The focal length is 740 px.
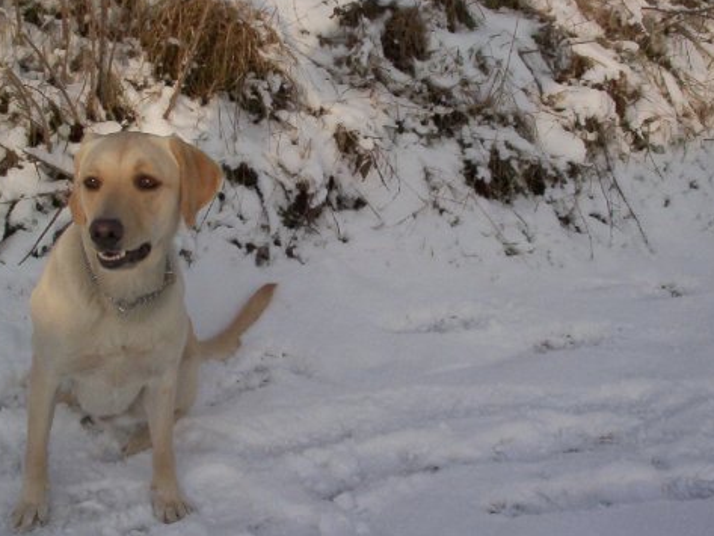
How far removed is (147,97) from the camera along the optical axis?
4045 mm

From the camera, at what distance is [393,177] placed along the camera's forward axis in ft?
14.3

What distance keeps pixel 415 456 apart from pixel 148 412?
103 cm

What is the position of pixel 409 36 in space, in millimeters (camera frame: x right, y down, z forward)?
(337, -1477, 4750)

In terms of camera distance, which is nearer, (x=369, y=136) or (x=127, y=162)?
(x=127, y=162)

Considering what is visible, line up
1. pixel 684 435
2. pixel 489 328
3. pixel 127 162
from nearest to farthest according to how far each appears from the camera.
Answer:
1. pixel 127 162
2. pixel 684 435
3. pixel 489 328

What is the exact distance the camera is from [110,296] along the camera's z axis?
95.1 inches

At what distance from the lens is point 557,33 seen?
5.12 metres

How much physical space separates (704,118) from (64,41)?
419cm

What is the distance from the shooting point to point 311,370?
11.1ft

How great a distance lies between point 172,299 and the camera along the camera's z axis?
2.53m

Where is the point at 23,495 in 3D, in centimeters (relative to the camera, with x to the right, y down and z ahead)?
(-110, 75, 240)

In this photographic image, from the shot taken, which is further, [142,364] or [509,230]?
[509,230]

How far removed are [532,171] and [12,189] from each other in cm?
296

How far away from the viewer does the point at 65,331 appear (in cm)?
235

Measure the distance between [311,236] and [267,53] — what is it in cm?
114

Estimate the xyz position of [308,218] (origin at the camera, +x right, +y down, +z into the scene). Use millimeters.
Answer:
(-269, -276, 4099)

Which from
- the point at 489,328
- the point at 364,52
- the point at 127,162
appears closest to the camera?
the point at 127,162

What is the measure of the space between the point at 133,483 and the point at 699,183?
4038 millimetres

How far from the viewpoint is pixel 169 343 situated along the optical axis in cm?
250

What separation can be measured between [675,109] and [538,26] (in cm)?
110

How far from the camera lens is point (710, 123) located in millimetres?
5218

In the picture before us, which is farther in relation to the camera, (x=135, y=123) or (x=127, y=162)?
(x=135, y=123)
